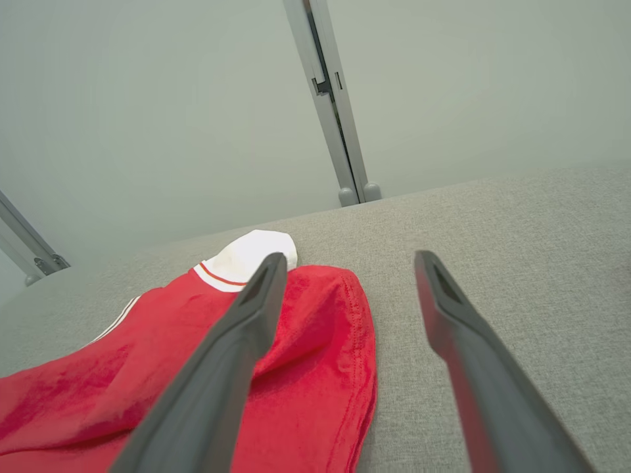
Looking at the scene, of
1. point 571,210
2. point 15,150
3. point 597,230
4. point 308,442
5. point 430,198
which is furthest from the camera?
point 15,150

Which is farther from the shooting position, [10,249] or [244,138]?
[10,249]

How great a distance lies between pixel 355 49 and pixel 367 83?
70mm

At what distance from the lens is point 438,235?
1.144 feet

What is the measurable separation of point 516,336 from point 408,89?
593 mm

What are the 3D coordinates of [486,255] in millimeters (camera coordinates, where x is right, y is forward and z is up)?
(165, 303, -18)

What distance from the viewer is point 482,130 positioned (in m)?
0.690

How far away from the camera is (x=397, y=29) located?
615 millimetres

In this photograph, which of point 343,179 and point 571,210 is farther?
point 343,179

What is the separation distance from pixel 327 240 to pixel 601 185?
32.9 centimetres

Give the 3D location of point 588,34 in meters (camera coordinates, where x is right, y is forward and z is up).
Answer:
(0.514, 0.553, 0.383)

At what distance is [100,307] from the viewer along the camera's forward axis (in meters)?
0.438

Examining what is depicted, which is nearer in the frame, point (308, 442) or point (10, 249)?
point (308, 442)

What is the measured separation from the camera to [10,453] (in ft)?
0.869

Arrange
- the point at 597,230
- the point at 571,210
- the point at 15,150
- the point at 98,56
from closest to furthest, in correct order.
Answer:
the point at 597,230 < the point at 571,210 < the point at 98,56 < the point at 15,150

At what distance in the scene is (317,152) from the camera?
2.584ft

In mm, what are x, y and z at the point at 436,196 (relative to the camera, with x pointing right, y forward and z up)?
(166, 434, 55)

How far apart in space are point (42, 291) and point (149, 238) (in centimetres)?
45.7

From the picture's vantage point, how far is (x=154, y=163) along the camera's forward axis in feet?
2.823

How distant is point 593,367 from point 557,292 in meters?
0.066

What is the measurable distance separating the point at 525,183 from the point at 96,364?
0.510 metres

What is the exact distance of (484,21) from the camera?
579 millimetres

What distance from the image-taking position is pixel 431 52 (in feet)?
2.056
